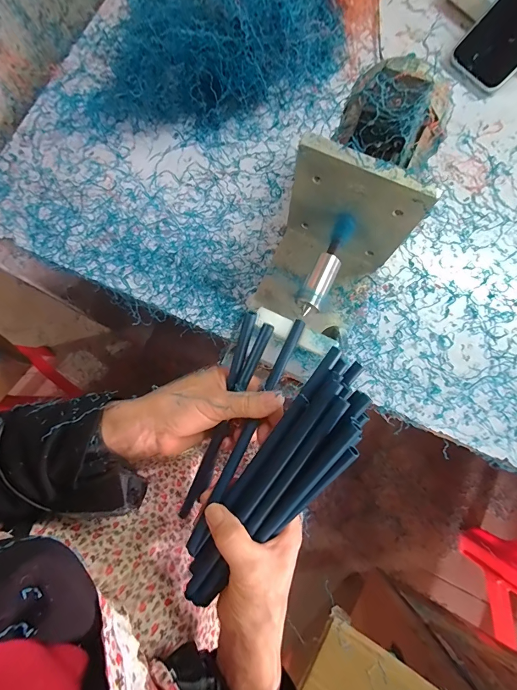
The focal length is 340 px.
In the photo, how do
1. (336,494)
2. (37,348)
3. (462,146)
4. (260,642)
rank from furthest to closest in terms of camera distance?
(37,348)
(336,494)
(462,146)
(260,642)

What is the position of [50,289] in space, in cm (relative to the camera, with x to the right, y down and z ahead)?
(-39.7, -10.6, 64.8)

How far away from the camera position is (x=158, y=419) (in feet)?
0.87

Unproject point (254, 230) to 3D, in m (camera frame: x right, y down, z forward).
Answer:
(-0.005, -0.134, 0.398)

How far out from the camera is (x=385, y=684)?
1.150 ft

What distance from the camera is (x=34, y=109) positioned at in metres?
0.42

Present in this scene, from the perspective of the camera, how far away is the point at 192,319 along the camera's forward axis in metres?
0.38

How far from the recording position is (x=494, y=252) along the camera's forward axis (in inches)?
15.45

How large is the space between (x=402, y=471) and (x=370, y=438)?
14.2 cm

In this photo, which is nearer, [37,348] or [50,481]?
[50,481]

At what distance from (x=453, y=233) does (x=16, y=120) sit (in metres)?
0.57

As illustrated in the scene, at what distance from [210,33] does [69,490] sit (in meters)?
0.46

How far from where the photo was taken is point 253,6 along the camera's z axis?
14.63 inches

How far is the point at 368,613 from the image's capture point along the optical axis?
2.019ft

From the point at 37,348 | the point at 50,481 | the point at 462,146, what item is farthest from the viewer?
the point at 37,348

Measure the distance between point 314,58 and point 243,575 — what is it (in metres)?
0.55

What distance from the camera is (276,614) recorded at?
9.76 inches

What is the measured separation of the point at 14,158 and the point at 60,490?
1.294 ft

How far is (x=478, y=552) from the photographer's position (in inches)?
37.51

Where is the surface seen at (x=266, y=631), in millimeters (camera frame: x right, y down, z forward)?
(5, 205, 244)

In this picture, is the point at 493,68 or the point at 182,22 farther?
the point at 493,68

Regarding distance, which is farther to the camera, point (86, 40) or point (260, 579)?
point (86, 40)

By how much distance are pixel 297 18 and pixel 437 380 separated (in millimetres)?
436
